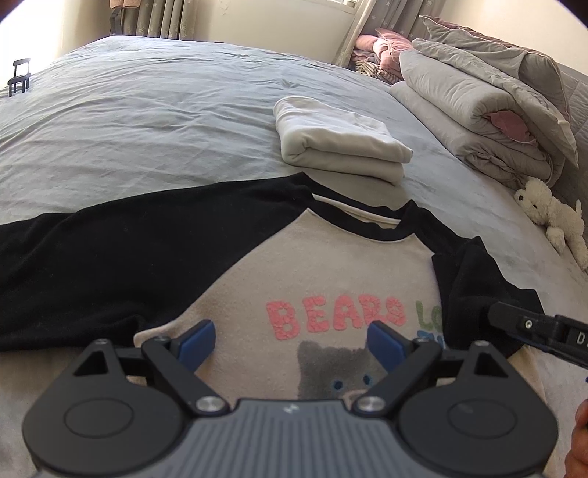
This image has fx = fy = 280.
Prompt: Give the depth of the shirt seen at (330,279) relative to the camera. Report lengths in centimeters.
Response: The camera is 21.1 cm from the shirt seen at (330,279).

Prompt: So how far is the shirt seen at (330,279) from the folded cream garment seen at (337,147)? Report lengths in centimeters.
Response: I'd say 19.0 cm.

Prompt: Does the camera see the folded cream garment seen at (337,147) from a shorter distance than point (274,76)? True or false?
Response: true

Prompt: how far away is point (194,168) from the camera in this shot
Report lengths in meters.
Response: That's 0.269 m.

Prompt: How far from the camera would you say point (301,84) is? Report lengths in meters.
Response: Estimated at 0.631 m.

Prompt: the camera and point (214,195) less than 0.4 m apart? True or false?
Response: true

